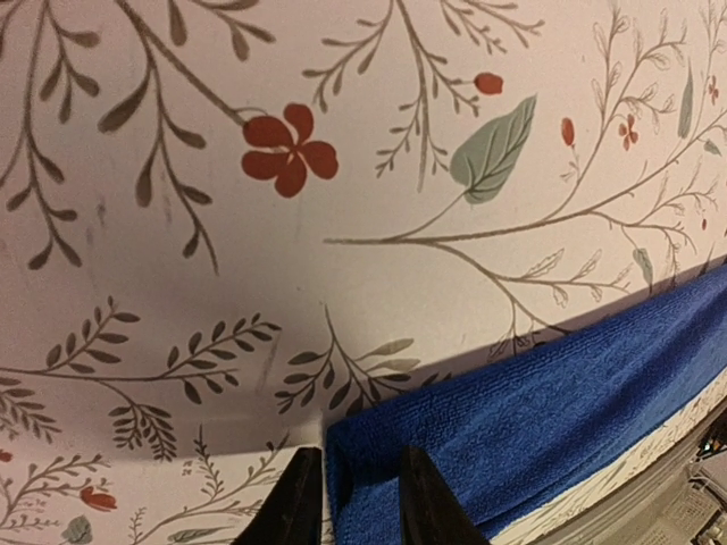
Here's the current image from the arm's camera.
Q: Ignoring left-right and up-down, how far ahead of the fingers along the tool axis is the plain royal blue terry towel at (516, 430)?
A: Counting only the direction the gripper points, the plain royal blue terry towel is ahead of the jaw tips by 0.028 metres.
Q: What's the lateral misalignment of the plain royal blue terry towel relative to the jaws?
A: The lateral shift required before the jaws line up with the plain royal blue terry towel is 0.058 metres to the right.
